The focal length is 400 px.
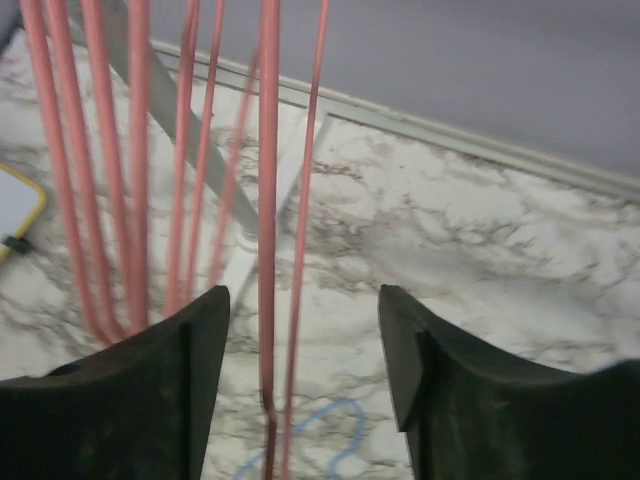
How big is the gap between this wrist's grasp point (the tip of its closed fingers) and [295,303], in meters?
0.342

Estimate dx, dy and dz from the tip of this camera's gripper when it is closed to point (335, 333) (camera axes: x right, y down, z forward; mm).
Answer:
(23, 93, 331)

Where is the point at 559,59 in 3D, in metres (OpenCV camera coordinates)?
(0.234, -0.179, 0.382)

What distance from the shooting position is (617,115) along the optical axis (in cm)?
42.2

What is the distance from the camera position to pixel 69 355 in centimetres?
48.7

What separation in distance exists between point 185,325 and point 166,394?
0.020m

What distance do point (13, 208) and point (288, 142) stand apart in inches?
14.25

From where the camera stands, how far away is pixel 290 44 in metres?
0.501

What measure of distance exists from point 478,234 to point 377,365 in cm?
20.8

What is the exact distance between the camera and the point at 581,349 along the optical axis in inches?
18.22

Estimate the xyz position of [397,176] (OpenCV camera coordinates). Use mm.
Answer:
(101, -87, 524)

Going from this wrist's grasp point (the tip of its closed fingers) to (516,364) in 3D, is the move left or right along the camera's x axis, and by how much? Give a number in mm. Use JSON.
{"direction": "right", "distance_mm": 43}

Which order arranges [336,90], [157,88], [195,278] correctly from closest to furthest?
[157,88]
[195,278]
[336,90]

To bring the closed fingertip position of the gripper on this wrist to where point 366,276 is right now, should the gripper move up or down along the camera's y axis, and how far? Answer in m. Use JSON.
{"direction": "down", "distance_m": 0.025}

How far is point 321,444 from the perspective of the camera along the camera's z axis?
45.2cm

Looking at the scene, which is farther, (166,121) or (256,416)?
(256,416)

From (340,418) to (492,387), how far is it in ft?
1.459

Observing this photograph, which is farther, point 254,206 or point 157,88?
point 254,206

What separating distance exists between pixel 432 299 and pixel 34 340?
504 mm

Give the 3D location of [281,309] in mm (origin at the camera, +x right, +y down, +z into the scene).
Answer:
(-50, 84, 489)

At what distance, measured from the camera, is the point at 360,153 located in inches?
20.99

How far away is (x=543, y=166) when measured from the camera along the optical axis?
51.8cm

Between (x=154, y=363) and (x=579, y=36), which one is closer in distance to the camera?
(x=154, y=363)

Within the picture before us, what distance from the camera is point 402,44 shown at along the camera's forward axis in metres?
0.437

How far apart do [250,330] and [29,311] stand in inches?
11.45

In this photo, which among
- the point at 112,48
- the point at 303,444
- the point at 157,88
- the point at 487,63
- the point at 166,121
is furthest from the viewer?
the point at 303,444

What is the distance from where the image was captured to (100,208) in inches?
20.61
